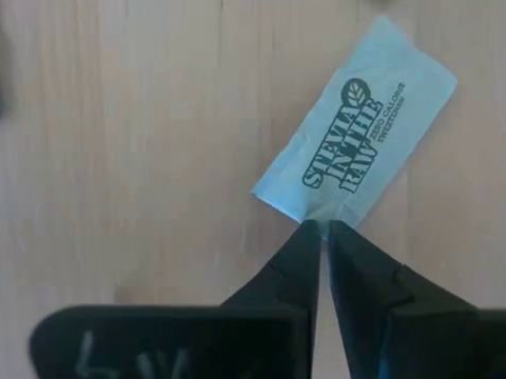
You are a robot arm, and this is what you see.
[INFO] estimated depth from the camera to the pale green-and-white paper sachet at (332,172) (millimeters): 97
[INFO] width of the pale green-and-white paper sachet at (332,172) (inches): 1.2
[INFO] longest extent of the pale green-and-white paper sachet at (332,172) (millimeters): 59
